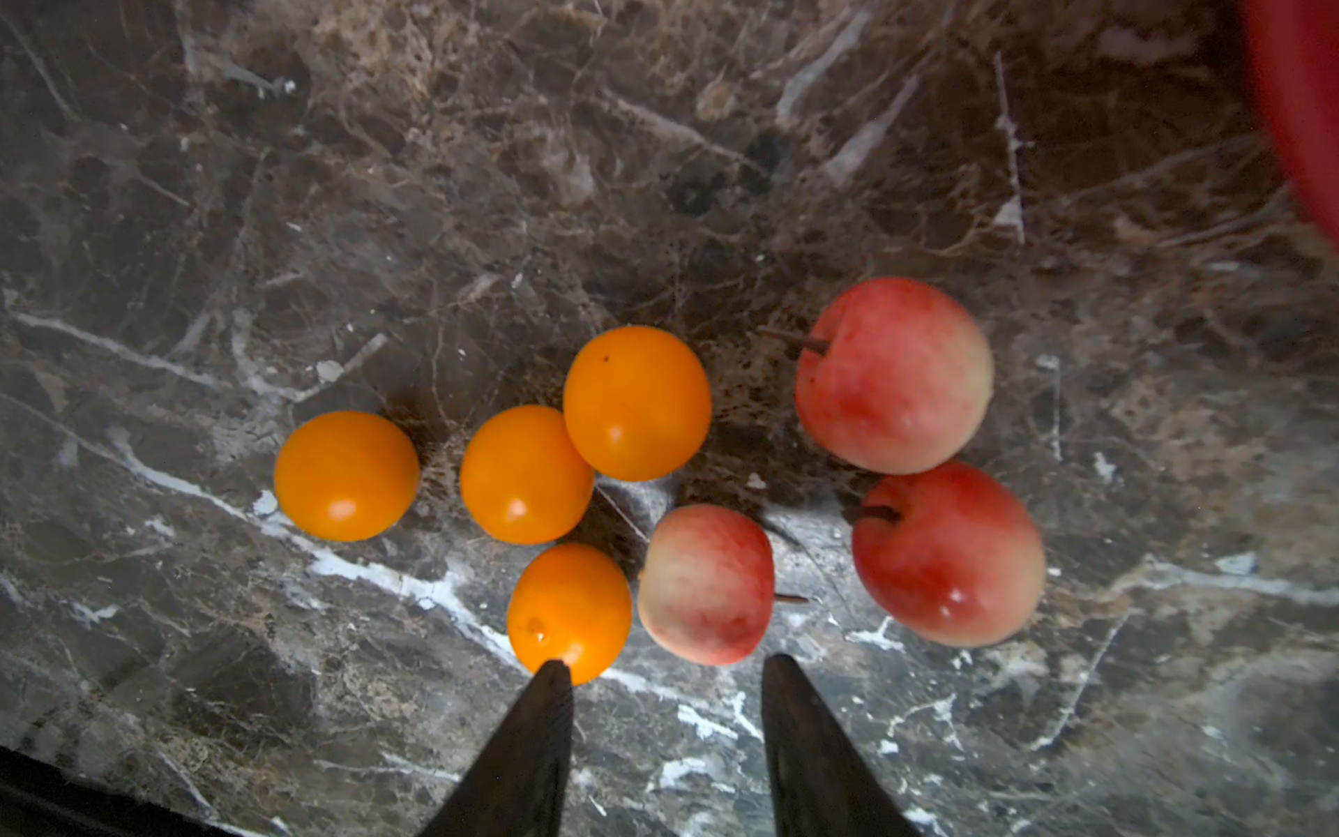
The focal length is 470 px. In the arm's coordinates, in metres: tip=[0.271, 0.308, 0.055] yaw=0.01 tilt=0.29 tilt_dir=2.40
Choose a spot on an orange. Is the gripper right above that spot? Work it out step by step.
Orange: pixel (569, 614)
Spot straight below the gripper: (679, 648)
Gap right in the image ≈ -0.028 m
Gap up in the image ≈ 0.000 m
Image right, in the arm's axes = (cos(yaw), sin(yaw)) = (cos(0.01), sin(0.01)) = (1.000, 0.010)
Image up, in the arm's axes = (-sin(yaw), cos(yaw)) = (-0.010, 1.000)
Move = gap right × image right + gap up × image up = -0.028 × (1.000, 0.010) + 0.000 × (-0.010, 1.000) = (-0.028, 0.000) m
Target = tip + move = (0.271, 0.308) + (-0.028, 0.000) = (0.243, 0.308) m
Distance to move = √((-0.028)² + 0.000²) = 0.028 m
Lined up (within 0.02 m)? 0.028 ≥ 0.02, so no
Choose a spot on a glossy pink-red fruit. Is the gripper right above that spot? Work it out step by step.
Glossy pink-red fruit: pixel (950, 568)
Spot straight below the gripper: (679, 648)
Gap right in the image ≈ 0.052 m
Gap up in the image ≈ 0.025 m
Image right, in the arm's axes = (cos(yaw), sin(yaw)) = (cos(0.01), sin(0.01)) = (1.000, 0.010)
Image up, in the arm's axes = (-sin(yaw), cos(yaw)) = (-0.010, 1.000)
Move = gap right × image right + gap up × image up = 0.052 × (1.000, 0.010) + 0.025 × (-0.010, 1.000) = (0.052, 0.026) m
Target = tip + move = (0.271, 0.308) + (0.052, 0.026) = (0.323, 0.334) m
Distance to move = √(0.052² + 0.026²) = 0.058 m
Lined up (within 0.02 m)? 0.058 ≥ 0.02, so no
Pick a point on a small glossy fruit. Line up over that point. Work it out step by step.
Small glossy fruit: pixel (527, 480)
Spot straight below the gripper: (679, 648)
Gap right in the image ≈ -0.038 m
Gap up in the image ≈ 0.031 m
Image right, in the arm's axes = (cos(yaw), sin(yaw)) = (cos(0.01), sin(0.01)) = (1.000, 0.010)
Image up, in the arm's axes = (-sin(yaw), cos(yaw)) = (-0.010, 1.000)
Move = gap right × image right + gap up × image up = -0.038 × (1.000, 0.010) + 0.031 × (-0.010, 1.000) = (-0.038, 0.031) m
Target = tip + move = (0.271, 0.308) + (-0.038, 0.031) = (0.233, 0.339) m
Distance to move = √((-0.038)² + 0.031²) = 0.049 m
Lined up before the move (within 0.02 m)? 0.049 ≥ 0.02, so no
